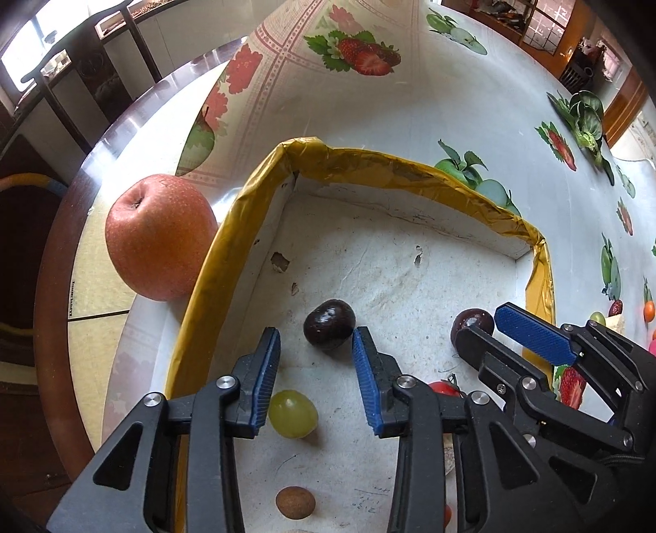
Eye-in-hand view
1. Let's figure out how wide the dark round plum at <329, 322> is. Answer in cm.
roughly 2.7 centimeters
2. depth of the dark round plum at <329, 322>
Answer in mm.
roughly 120 millimeters
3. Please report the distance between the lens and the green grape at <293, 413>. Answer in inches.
roughly 4.2 inches
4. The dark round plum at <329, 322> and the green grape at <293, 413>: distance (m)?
roughly 0.048 meters
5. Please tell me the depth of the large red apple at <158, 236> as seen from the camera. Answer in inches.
roughly 4.0 inches
